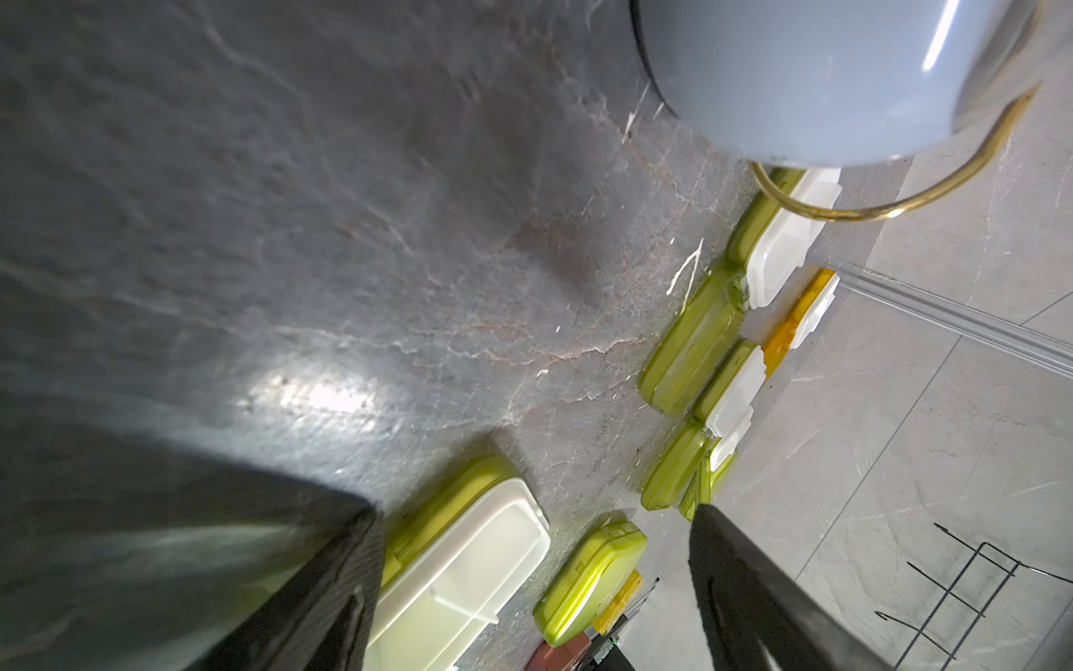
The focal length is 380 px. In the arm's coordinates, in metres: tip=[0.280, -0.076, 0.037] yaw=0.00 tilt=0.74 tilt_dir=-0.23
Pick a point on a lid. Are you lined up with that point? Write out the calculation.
Lid: pixel (735, 385)
Where the gripper would land if lowered vertically: (499, 489)
Gap right in the image ≈ 0.201 m
Gap up in the image ≈ -0.095 m (measured in the arm's xy plane; from this camera angle, the point appears above the landing spot)
Image right, in the arm's axes = (cos(yaw), sin(yaw)) = (cos(0.00), sin(0.00)) = (1.000, 0.000)
Image up, in the arm's axes = (-sin(yaw), cos(yaw)) = (0.000, 1.000)
Move = gap right × image right + gap up × image up = 0.201 × (1.000, 0.000) + (-0.095) × (0.000, 1.000) = (0.201, -0.095) m
Target = tip + move = (0.280, -0.076) + (0.201, -0.095) = (0.481, -0.171) m
Length of the move = √(0.201² + (-0.095)²) = 0.222 m
Lined up (within 0.02 m)? 0.222 ≥ 0.02, so no
